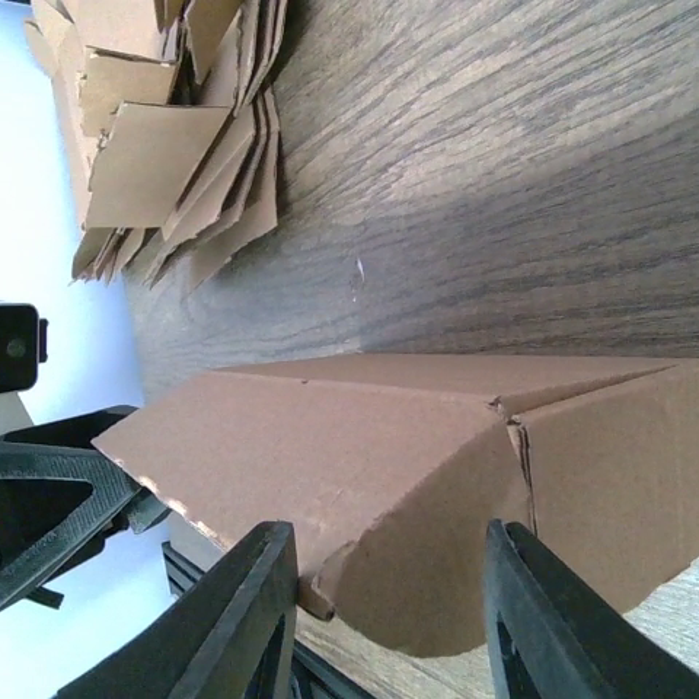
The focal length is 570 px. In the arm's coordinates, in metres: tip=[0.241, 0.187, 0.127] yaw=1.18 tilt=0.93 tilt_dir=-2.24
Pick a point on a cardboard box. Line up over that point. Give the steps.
Cardboard box: pixel (389, 455)
Going straight down, the gripper lands at: (391, 554)
Error right in the image ≈ -0.014 m
Error up in the image ≈ 0.010 m
Image right, in the arm's axes = (cos(yaw), sin(yaw)) = (cos(1.18), sin(1.18)) = (0.381, 0.925)
Image up, in the arm's axes = (-sin(yaw), cos(yaw)) = (-0.925, 0.381)
Move = error right × image right + error up × image up = -0.014 × (0.381, 0.925) + 0.010 × (-0.925, 0.381) = (-0.015, -0.009) m
Target = tip + move = (0.241, 0.187) + (-0.015, -0.009) = (0.226, 0.178) m
Distance to move = √((-0.015)² + (-0.009)²) = 0.017 m
Lined up already (within 0.02 m)? 0.017 < 0.02, so yes
